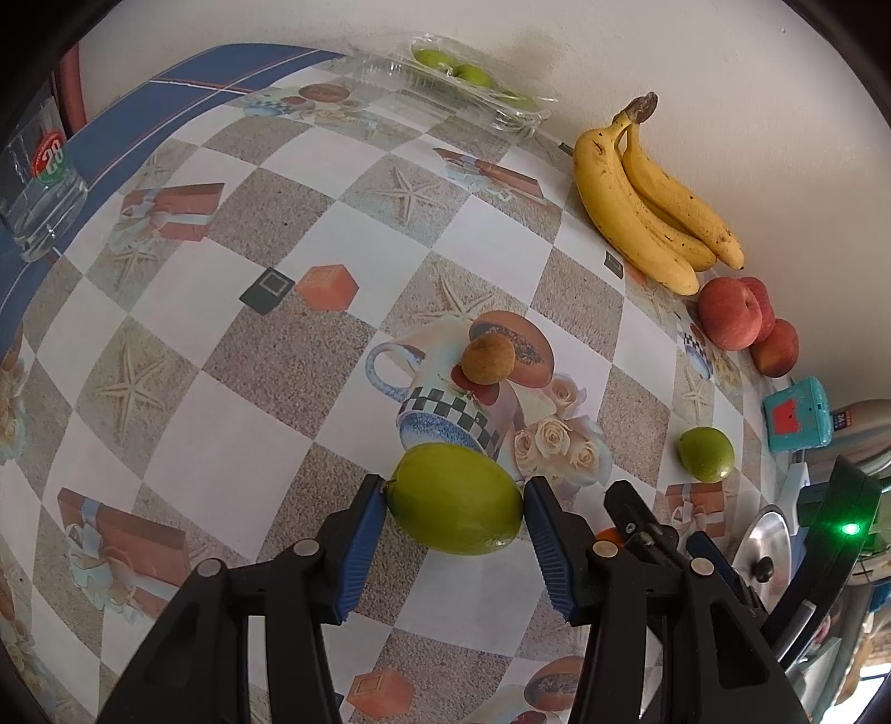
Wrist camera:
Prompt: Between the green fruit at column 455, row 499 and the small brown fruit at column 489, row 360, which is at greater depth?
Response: I'd go with the small brown fruit.

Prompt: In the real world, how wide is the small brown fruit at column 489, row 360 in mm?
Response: That'd be about 26mm.

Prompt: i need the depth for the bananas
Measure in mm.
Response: Roughly 238mm.

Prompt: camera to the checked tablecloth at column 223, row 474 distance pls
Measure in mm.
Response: 120mm.

